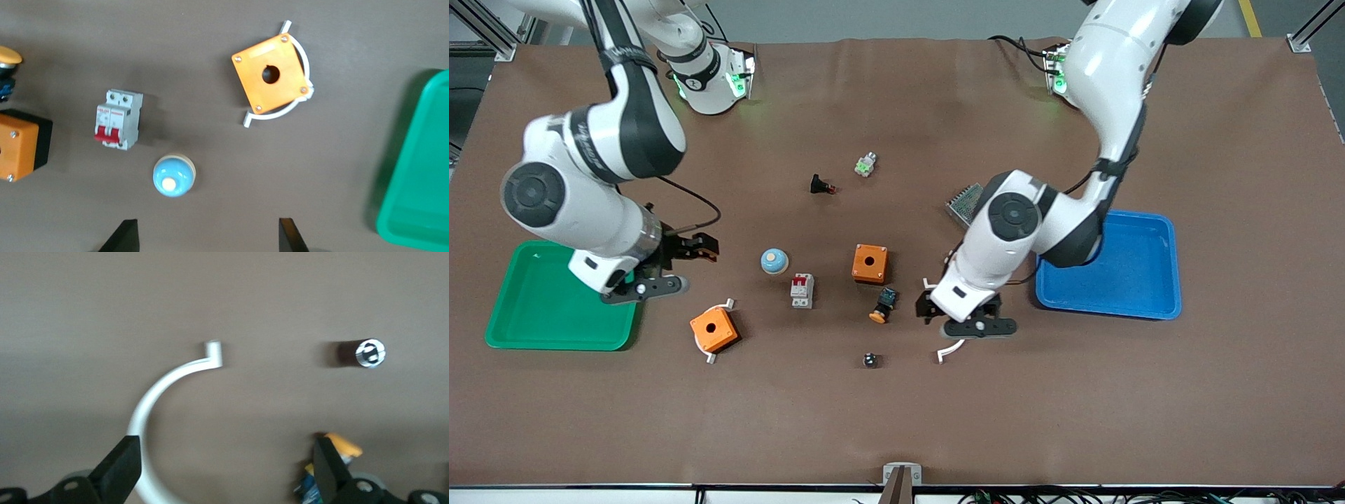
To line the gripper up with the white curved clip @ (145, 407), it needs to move 8 cm left.
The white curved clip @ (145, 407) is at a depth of 28 cm.
